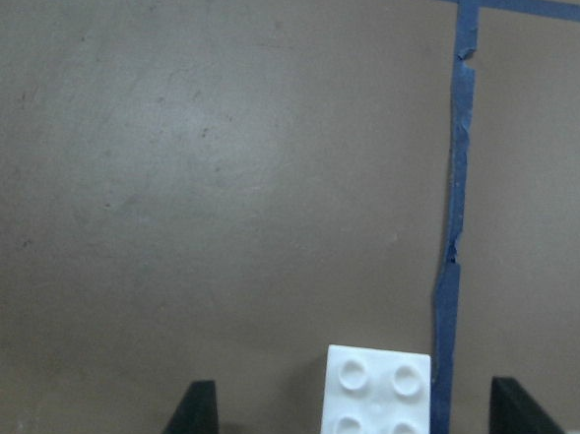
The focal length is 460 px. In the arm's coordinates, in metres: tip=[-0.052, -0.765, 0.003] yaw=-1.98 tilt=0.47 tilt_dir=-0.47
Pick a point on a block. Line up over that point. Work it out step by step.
Block: at (377, 393)
Going straight down, the gripper lands at: (351, 394)
Offset right in the image ≈ 0.005 m
Offset up in the image ≈ 0.000 m
Image right, in the arm's axes = (cos(yaw), sin(yaw)) = (cos(-1.98), sin(-1.98)) = (-0.398, -0.917)
Image up, in the arm's axes = (-sin(yaw), cos(yaw)) = (0.917, -0.398)
Move = offset right × image right + offset up × image up = 0.005 × (-0.398, -0.917) + 0.000 × (0.917, -0.398) = (-0.002, -0.005) m
Goal = tip + move = (-0.052, -0.765) + (-0.002, -0.005) = (-0.054, -0.770) m
Distance to move = √((-0.002)² + (-0.005)²) = 0.005 m
Lined up already (within 0.02 m)? 0.005 < 0.02, so yes
